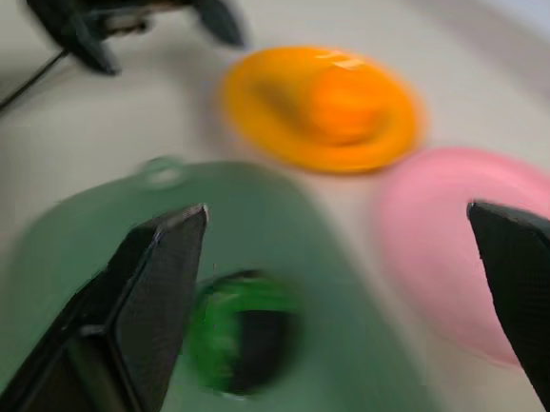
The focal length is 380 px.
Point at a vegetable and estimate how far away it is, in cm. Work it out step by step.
Pixel: (237, 343)
Edges: (222, 394), (262, 270)
Span in the image = sqrt((262 - 222)^2 + (394 - 270)^2) = 130 px
Actual span: about 6.1 cm
Distance = focal length * actual span / span in the image = 380 * 6.1 / 130 = 17.8 cm
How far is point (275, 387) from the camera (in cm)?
20.5
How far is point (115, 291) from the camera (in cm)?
6.0
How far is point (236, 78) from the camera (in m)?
0.382
